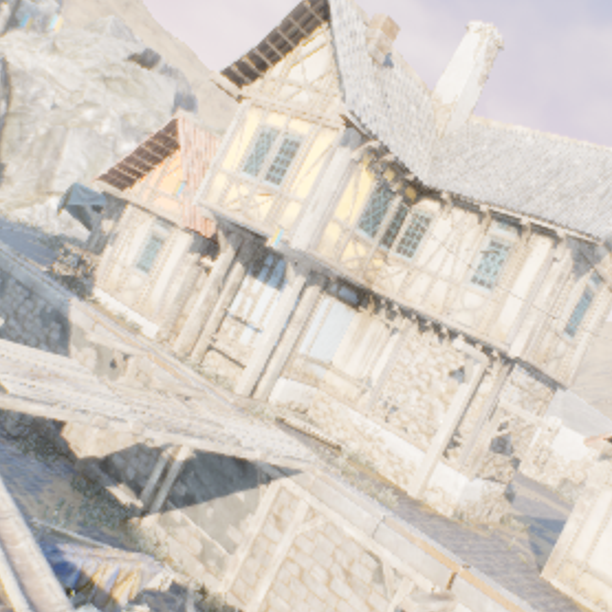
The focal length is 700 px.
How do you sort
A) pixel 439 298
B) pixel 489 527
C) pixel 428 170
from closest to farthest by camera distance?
1. pixel 489 527
2. pixel 439 298
3. pixel 428 170

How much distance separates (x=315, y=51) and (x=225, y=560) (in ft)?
39.5

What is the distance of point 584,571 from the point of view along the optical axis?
13.6 m

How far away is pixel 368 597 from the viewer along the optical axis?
41.1ft

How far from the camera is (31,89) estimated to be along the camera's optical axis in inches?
2153

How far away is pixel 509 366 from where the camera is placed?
52.6ft

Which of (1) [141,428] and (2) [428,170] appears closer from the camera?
(1) [141,428]

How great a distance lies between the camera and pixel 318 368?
19076mm

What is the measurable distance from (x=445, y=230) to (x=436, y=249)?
560 mm

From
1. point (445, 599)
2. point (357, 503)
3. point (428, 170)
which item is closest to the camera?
point (445, 599)

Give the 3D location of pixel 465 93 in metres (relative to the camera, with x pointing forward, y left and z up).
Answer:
(20.03, -4.67, 6.07)

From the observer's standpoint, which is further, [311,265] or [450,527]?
[311,265]

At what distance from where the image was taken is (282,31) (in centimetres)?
1768

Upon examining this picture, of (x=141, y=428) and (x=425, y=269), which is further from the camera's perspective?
(x=425, y=269)

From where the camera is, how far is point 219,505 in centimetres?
1535

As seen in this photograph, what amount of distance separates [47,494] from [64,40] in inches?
1907

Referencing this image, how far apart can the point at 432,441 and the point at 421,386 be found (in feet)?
5.42

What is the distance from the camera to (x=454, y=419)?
1605cm

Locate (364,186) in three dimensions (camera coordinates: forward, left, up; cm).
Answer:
(1694, -149, 285)

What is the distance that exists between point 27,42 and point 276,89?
4350cm

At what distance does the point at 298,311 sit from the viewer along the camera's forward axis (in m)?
17.8

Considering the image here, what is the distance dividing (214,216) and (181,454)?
6.04 m

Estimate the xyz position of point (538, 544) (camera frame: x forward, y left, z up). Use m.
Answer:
(17.40, -6.08, -6.21)
